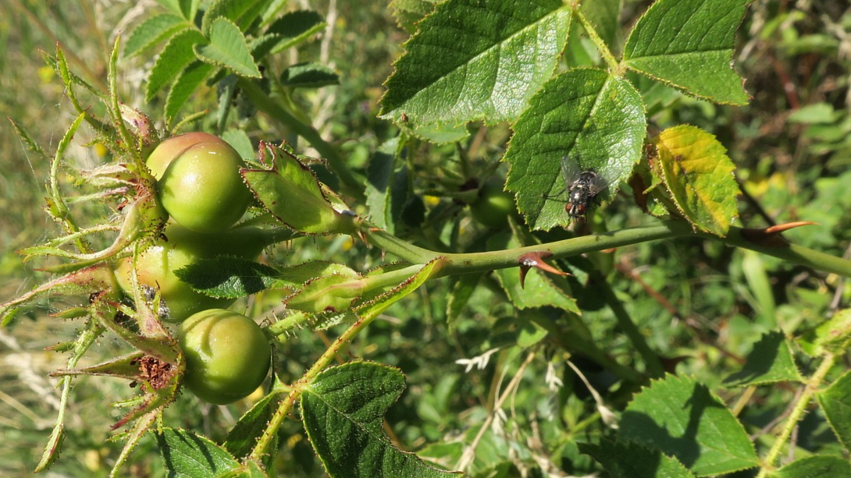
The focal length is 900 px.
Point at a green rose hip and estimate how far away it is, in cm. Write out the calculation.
Pixel: (222, 355)
Edge pixels: (204, 310), (242, 397)
Size in the image = √((242 - 204)² + (397 - 310)²) = 95 px
Actual size ≈ 1.4 cm
Distance = focal length × actual size / size in the image = 900 × 1.4 / 95 = 13.3 cm
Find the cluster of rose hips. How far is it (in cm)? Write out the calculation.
Pixel: (190, 240)
Edge pixels: (185, 135), (220, 402)
Size in the image = √((220 - 185)² + (402 - 135)²) = 269 px
Actual size ≈ 3.9 cm
Distance = focal length × actual size / size in the image = 900 × 3.9 / 269 = 13.0 cm
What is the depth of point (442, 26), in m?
0.12
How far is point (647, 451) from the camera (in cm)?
16.3
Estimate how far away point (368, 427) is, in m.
0.13
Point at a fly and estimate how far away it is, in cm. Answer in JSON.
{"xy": [580, 187], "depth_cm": 12.5}
